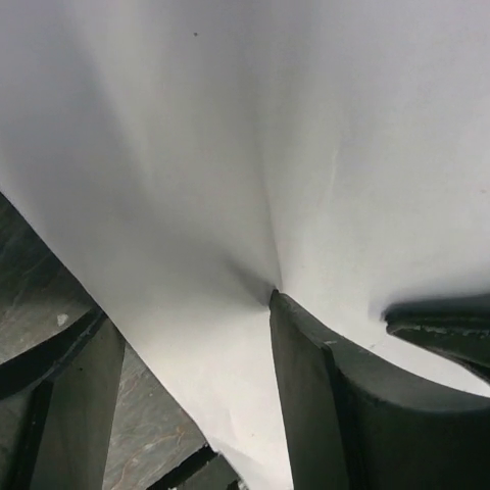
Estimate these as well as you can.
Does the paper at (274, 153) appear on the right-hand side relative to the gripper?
yep

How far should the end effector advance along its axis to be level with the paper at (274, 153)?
Estimated 23 millimeters.

